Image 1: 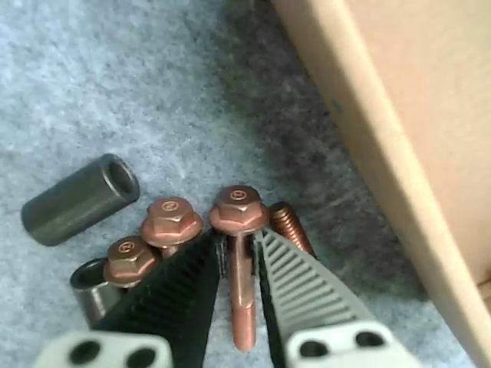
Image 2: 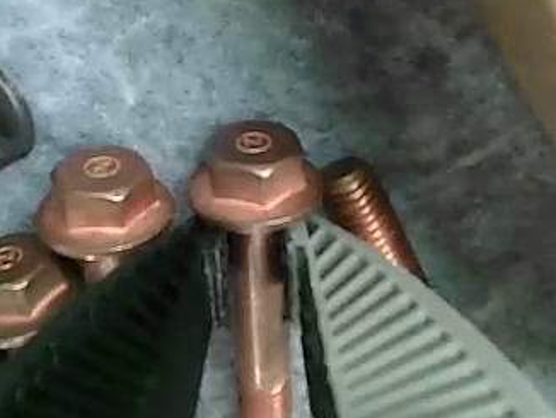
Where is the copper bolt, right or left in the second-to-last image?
Left.
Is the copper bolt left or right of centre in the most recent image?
Left.
